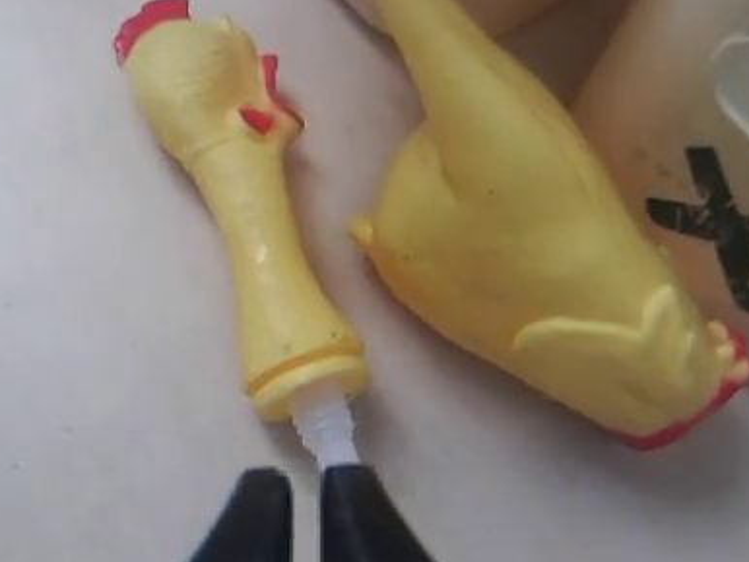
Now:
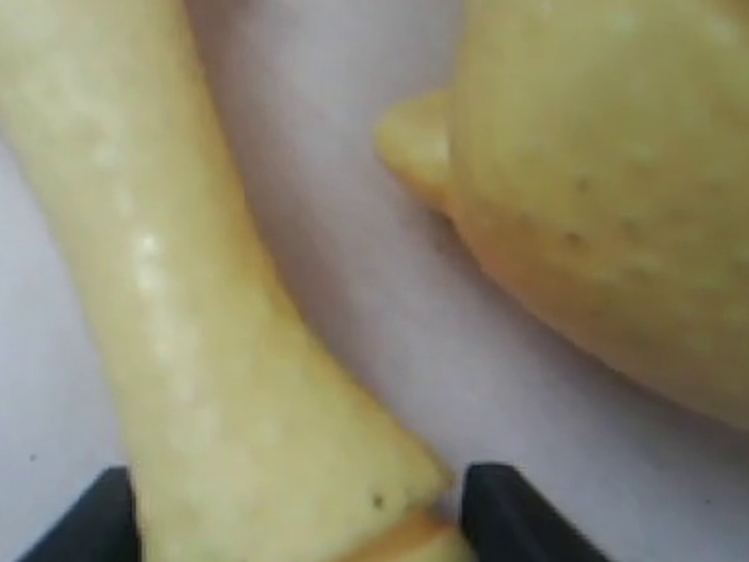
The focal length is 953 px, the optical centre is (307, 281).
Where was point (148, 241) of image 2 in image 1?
[263, 246]
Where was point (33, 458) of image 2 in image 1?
[197, 330]
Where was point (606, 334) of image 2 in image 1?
[419, 299]
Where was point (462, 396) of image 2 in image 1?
[371, 336]
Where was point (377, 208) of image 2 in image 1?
[346, 257]
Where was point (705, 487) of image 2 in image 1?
[465, 386]
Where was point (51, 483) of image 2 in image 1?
[202, 341]
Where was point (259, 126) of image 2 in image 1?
[302, 218]
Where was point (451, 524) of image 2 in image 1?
[355, 352]
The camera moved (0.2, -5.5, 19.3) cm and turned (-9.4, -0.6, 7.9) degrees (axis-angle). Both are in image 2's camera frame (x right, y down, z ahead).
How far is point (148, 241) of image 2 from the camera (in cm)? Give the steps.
Match in image 1: (263, 246)
Lens distortion: small
Corrected for the turn = (263, 246) rotated by (9.4, 0.6, -7.9) degrees = (257, 93)
Parallax in y = 93 - 241 = -148 px
Pixels from centre = 93 - 281 = -188 px
Depth = (focal length × move down - pixels from centre × move ahead) / parallax = (953 × (-5.5) - (-188) × 19.3) / (-148) = (-5241.5 - (-3628.4)) / (-148) = -1613.1 / (-148) = 10.9 cm
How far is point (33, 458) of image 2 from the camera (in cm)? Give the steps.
Match in image 1: (197, 330)
Lens distortion: small
Corrected for the turn = (197, 330) rotated by (9.4, 0.6, -7.9) degrees = (204, 188)
Parallax in y = 188 - 458 = -270 px
Pixels from centre = 188 - 281 = -93 px
Depth = (focal length × move down - pixels from centre × move ahead) / parallax = (953 × (-5.5) - (-93) × 19.3) / (-270) = (-5241.5 - (-1794.9)) / (-270) = -3446.6 / (-270) = 12.8 cm
